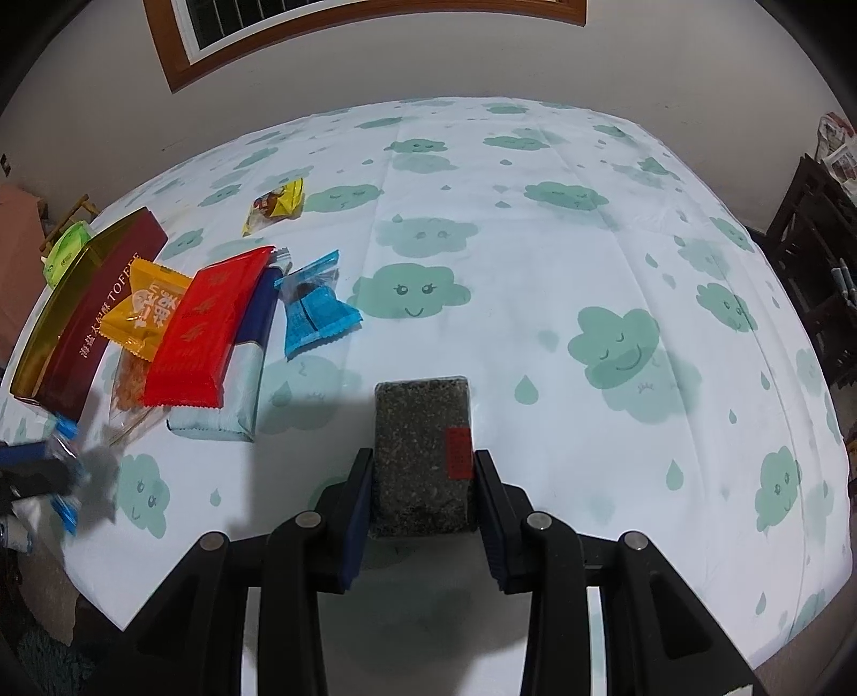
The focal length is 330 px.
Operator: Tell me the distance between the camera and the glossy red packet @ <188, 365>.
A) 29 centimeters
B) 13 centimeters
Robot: B
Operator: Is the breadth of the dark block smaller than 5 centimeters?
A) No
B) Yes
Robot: B
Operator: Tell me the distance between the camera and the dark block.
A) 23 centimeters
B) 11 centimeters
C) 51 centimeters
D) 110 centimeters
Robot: B
